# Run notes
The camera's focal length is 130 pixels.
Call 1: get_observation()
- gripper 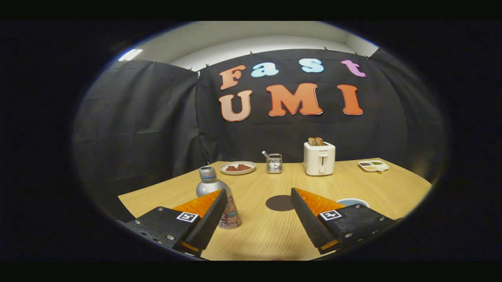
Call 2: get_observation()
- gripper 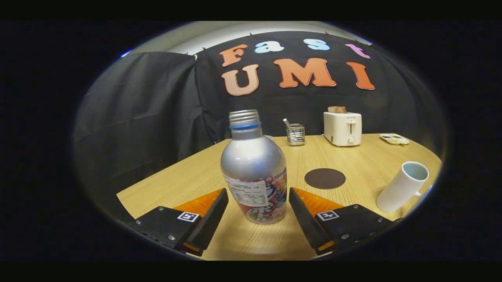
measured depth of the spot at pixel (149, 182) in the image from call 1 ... 79.4 centimetres
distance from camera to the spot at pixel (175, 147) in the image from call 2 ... 95.1 centimetres
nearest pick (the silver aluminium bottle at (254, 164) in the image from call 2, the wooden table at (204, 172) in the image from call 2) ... The silver aluminium bottle
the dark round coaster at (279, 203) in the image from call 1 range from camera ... 33.3 centimetres
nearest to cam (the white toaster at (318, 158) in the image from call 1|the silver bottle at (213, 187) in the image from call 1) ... The silver bottle
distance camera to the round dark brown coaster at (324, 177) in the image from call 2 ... 25.0 centimetres
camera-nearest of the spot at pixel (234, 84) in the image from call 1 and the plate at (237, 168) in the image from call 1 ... The plate at (237, 168) in the image from call 1
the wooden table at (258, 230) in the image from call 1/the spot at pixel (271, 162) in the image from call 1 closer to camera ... The wooden table at (258, 230) in the image from call 1
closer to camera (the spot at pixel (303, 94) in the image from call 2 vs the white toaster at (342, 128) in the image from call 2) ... The white toaster at (342, 128) in the image from call 2
